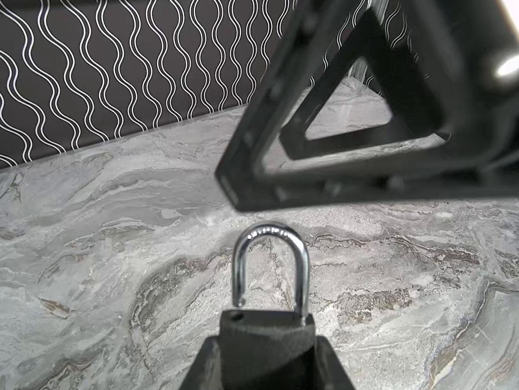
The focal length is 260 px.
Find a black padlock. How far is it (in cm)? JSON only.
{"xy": [266, 341], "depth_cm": 8.3}
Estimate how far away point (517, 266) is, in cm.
43.4
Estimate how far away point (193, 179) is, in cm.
49.8
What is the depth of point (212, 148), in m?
0.557
